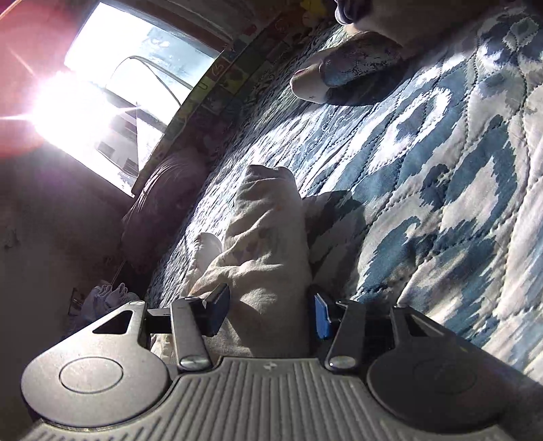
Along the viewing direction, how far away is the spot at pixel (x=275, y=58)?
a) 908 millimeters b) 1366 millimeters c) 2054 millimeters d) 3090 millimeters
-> b)
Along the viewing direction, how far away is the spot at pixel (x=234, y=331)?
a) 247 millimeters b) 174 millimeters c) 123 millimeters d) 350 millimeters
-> c)
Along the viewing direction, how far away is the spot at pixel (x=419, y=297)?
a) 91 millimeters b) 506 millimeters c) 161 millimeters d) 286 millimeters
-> a)
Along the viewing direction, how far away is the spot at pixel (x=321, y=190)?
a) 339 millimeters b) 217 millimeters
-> b)
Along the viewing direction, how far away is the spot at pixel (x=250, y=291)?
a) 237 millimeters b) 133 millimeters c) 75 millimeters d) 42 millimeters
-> b)
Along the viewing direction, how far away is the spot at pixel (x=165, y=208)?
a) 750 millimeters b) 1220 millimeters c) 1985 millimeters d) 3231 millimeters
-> b)
